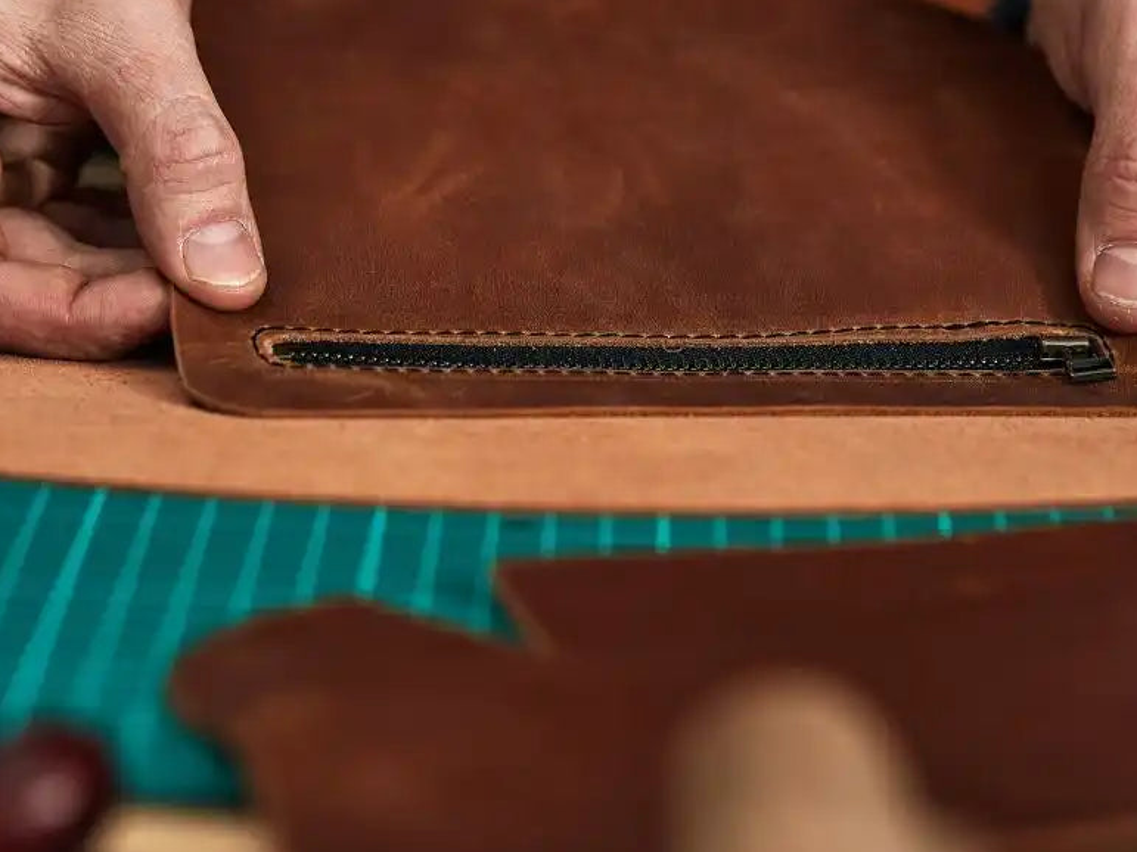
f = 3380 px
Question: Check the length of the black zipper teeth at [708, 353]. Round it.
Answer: 17cm

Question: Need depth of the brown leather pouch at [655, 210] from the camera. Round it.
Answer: 69cm

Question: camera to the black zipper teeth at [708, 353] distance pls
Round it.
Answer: 67cm

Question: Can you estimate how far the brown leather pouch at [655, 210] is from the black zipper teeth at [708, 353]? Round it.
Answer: 4cm

